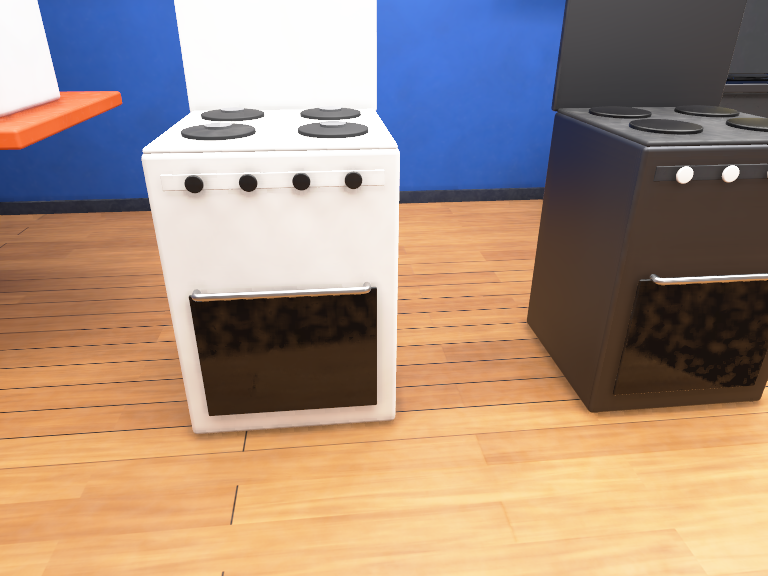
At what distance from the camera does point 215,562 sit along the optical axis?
1276mm

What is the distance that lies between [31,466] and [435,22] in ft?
9.995

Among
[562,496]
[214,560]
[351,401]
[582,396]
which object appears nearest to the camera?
[214,560]

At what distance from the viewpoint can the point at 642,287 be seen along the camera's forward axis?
1.554m

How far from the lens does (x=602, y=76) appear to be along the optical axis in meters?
1.867

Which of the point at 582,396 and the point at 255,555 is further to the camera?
the point at 582,396

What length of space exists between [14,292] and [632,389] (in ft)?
8.595

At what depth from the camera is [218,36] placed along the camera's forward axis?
1.720m

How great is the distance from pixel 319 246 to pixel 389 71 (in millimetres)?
2338

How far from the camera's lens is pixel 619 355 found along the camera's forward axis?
5.468 feet

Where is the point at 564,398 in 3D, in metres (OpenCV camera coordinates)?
(0.604, 0.370, 1.835)

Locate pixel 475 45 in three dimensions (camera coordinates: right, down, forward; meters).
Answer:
(0.567, -1.502, 3.399)

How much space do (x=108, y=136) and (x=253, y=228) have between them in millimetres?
2548

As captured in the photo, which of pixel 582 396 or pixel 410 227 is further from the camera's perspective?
pixel 410 227

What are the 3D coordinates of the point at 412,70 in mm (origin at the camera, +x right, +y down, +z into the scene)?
(178, -1357, 3422)

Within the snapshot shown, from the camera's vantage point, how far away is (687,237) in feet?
4.963

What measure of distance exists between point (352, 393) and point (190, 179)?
0.759m

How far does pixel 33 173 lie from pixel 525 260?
3047 mm

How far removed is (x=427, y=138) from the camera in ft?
11.870

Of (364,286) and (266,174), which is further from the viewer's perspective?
(364,286)

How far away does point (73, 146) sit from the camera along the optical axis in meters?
3.396

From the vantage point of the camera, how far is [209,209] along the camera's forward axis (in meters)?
1.361

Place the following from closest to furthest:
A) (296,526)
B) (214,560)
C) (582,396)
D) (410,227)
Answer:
(214,560)
(296,526)
(582,396)
(410,227)
